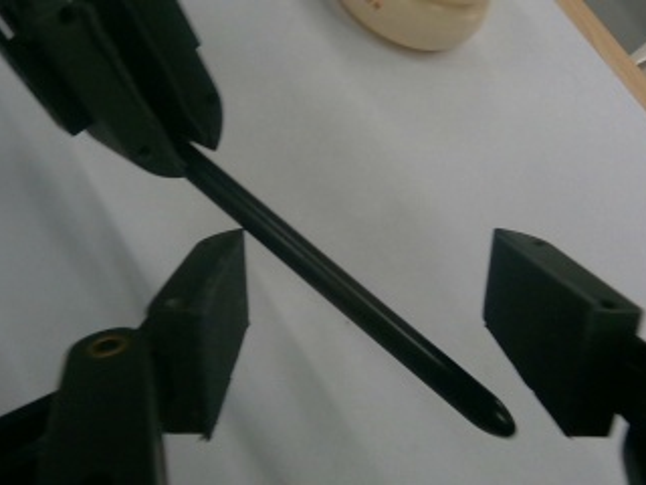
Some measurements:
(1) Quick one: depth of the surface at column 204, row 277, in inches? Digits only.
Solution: 2.9
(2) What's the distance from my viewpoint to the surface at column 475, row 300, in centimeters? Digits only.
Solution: 19.6
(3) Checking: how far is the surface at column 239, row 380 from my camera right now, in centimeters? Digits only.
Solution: 14.8
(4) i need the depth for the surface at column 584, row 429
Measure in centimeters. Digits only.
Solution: 7.4
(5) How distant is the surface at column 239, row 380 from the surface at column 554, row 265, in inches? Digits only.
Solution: 4.2
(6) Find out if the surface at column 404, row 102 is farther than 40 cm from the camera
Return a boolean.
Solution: False
